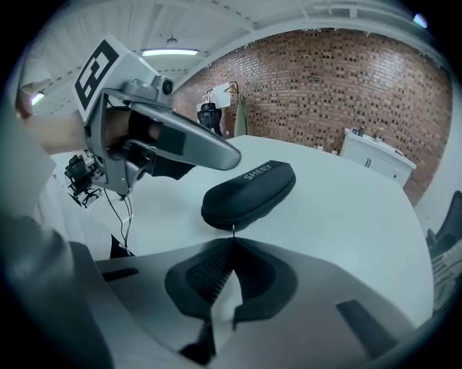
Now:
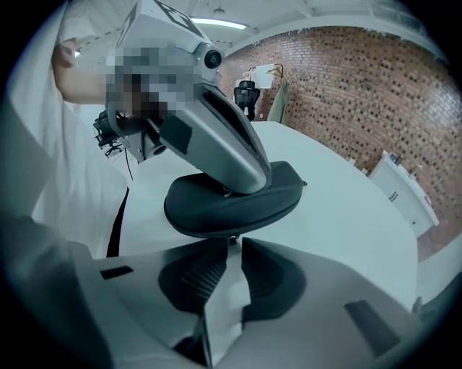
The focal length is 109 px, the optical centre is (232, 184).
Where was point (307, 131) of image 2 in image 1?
[272, 135]
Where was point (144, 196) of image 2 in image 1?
[149, 231]
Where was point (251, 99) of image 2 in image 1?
[215, 119]
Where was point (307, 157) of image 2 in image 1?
[283, 156]
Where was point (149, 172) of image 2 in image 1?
[145, 207]
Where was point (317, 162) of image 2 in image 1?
[293, 158]
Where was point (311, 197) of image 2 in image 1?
[298, 186]
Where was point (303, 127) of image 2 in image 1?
[268, 132]
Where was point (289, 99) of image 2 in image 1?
[249, 111]
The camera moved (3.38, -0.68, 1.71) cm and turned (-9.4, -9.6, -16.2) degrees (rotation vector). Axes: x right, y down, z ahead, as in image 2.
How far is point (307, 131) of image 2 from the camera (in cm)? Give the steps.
In image 1: (272, 135)
Lens distortion: too large to triangulate
Depth ≈ 160.4 cm
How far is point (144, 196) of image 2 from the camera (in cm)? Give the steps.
In image 1: (149, 231)
Lens distortion: too large to triangulate
Depth ≈ 17.3 cm
